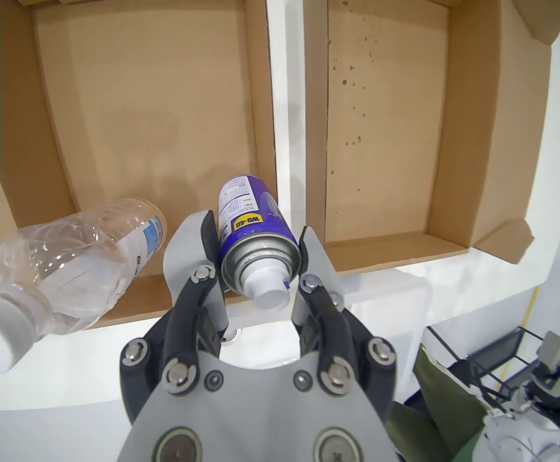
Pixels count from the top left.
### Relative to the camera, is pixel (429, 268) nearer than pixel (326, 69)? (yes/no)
no

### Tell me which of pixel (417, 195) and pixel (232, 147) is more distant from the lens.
pixel (417, 195)

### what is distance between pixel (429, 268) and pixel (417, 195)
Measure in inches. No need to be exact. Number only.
6

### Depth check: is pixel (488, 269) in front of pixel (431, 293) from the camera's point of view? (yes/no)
no

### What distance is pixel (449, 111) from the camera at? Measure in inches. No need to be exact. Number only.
10

